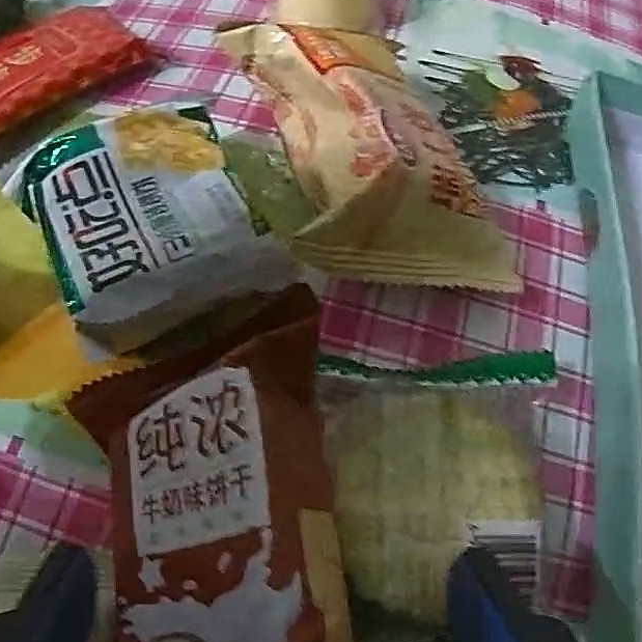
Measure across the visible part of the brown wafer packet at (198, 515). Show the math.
Real size ≈ 4.5 cm
Edges: (114, 528), (332, 496)
Size in pixels = √((332 - 114)² + (528 - 496)²) = 220 px
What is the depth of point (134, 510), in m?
0.125
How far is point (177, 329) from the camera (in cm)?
16.5
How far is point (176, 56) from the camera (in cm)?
21.8
